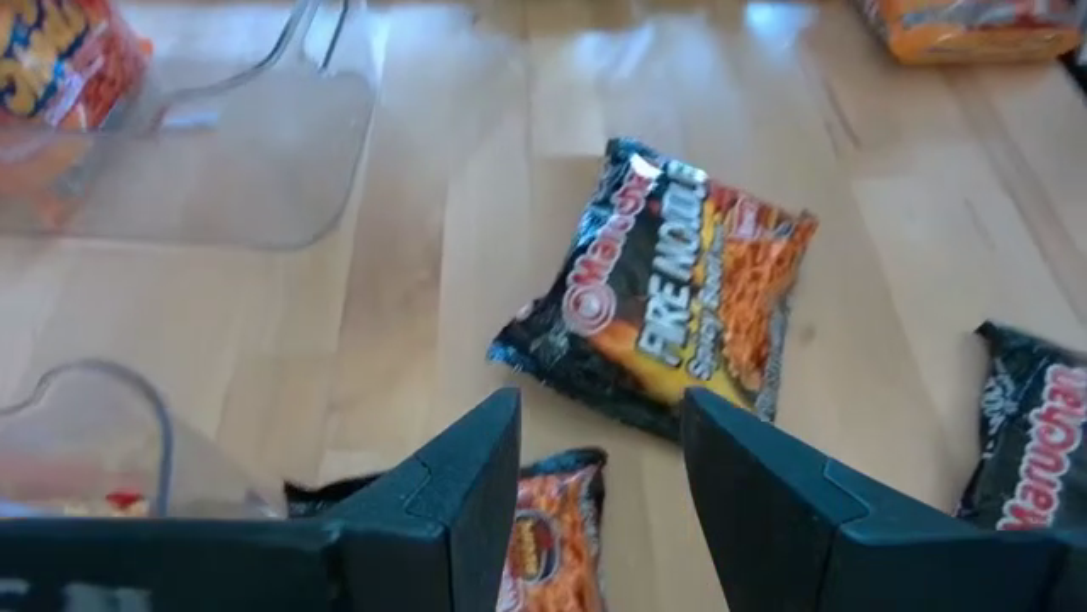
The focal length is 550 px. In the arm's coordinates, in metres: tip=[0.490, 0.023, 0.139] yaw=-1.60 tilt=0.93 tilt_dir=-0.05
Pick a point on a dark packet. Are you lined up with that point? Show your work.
Dark packet: at (552, 527)
Where the gripper would land if lowered straight down: (569, 525)
Offset right in the picture ≈ -0.006 m
Offset up in the picture ≈ -0.001 m
Picture right, in the arm's axes = (cos(yaw), sin(yaw)) = (cos(-1.60), sin(-1.60)) = (-0.029, -1.000)
Picture up, in the arm's axes = (-sin(yaw), cos(yaw)) = (1.000, -0.029)
Move = offset right × picture right + offset up × picture up = -0.006 × (-0.029, -1.000) + (-0.001) × (1.000, -0.029) = (-0.001, 0.006) m
New position = tip + move = (0.490, 0.023) + (-0.001, 0.006) = (0.489, 0.029) m
Distance to move = √((-0.001)² + 0.006²) = 0.006 m
Lined up (within 0.02 m)? 0.006 < 0.02, so yes
